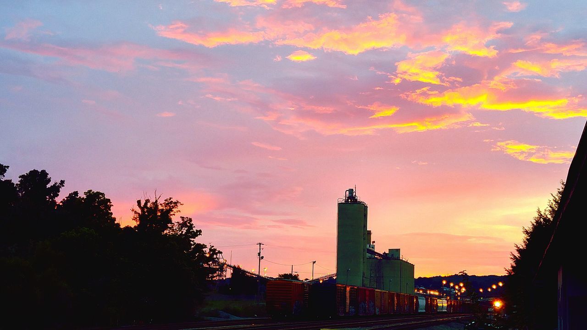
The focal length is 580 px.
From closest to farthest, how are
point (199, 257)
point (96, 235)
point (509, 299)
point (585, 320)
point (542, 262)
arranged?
point (585, 320) → point (542, 262) → point (509, 299) → point (96, 235) → point (199, 257)

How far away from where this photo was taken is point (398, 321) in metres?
62.3

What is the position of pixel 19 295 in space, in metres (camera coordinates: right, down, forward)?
(-18.02, 8.58, 38.44)

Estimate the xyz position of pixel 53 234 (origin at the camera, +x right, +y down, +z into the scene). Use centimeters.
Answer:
(-2729, 795, 6644)

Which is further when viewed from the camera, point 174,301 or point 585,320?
point 174,301

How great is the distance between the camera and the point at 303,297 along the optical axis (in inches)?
2265

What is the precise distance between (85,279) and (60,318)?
9266mm

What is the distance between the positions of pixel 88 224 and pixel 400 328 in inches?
1373

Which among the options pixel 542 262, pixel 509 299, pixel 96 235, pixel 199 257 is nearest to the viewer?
pixel 542 262

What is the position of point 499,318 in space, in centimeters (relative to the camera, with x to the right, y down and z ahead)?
(1344, 1003, 3812)

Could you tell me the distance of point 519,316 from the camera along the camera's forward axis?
33.4m

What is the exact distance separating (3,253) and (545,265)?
147ft

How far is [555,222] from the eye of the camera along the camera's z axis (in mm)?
8586

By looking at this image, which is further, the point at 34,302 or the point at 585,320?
the point at 34,302

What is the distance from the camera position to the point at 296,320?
5681 cm

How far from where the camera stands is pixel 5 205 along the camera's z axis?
249 feet

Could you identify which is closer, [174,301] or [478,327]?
[478,327]

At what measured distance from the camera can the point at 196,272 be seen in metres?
62.4

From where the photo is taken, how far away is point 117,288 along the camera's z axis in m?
49.9

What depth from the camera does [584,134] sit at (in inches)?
175

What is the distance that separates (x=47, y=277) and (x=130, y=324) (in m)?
9.65

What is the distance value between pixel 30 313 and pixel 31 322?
1.97 feet

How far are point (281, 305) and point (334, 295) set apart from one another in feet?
20.9
